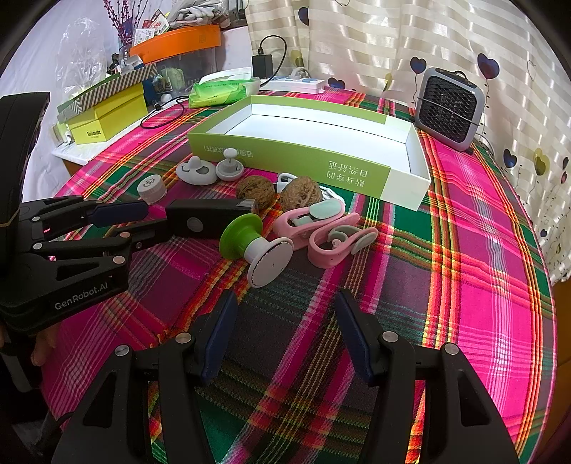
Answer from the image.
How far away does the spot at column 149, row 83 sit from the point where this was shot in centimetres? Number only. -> 44.2
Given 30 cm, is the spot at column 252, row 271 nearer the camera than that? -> Yep
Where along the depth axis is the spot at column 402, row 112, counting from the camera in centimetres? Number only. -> 37.2
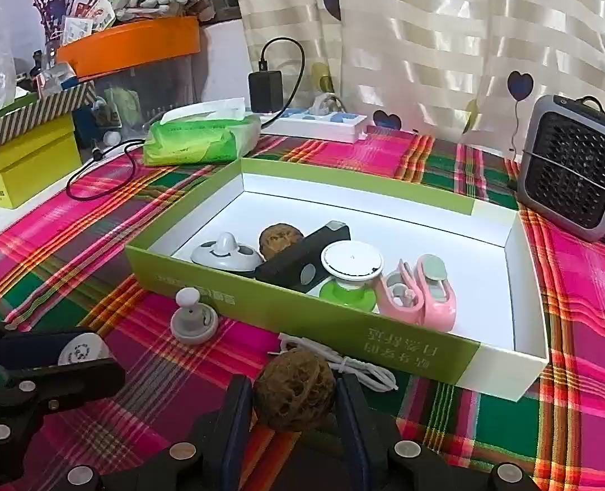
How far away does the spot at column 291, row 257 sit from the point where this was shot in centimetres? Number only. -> 19.3
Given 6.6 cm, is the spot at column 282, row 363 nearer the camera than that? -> Nope
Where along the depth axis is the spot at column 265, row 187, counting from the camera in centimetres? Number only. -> 30.9
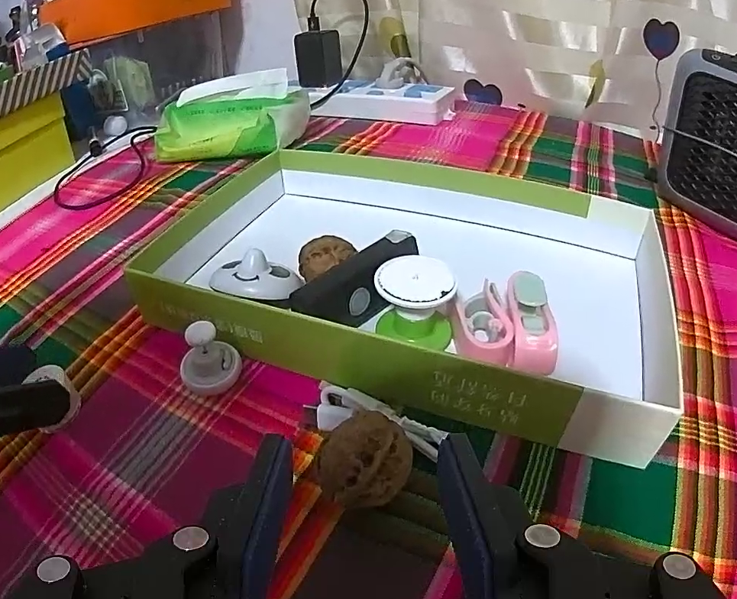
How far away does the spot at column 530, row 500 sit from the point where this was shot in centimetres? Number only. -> 14.3
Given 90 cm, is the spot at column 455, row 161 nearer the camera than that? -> Yep
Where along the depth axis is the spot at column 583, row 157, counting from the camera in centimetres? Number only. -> 38.0
